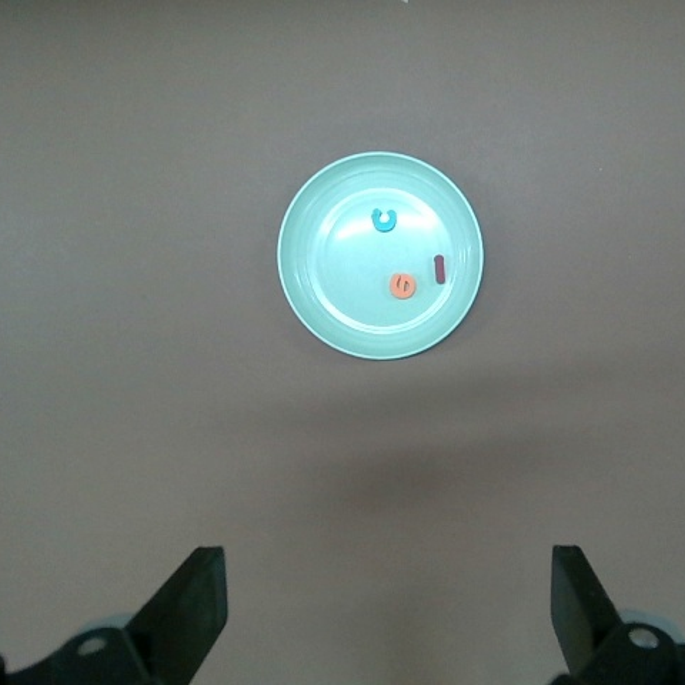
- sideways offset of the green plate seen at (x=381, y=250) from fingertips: 0.034 metres to the left
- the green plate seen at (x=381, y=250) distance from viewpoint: 0.551 metres
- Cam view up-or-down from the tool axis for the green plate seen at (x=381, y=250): up
